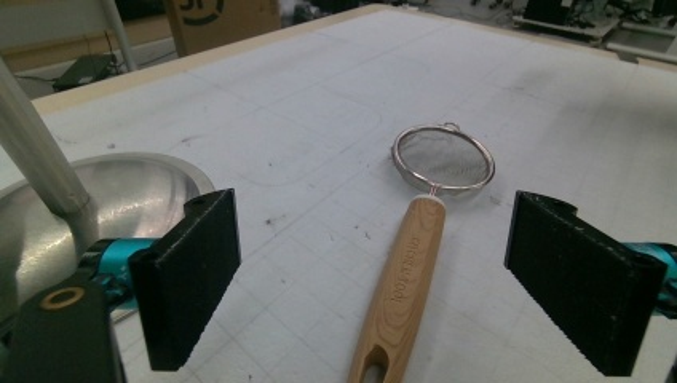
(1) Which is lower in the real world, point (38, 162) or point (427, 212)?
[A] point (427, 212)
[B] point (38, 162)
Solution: [A]
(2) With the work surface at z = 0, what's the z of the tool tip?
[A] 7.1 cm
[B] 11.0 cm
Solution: [A]
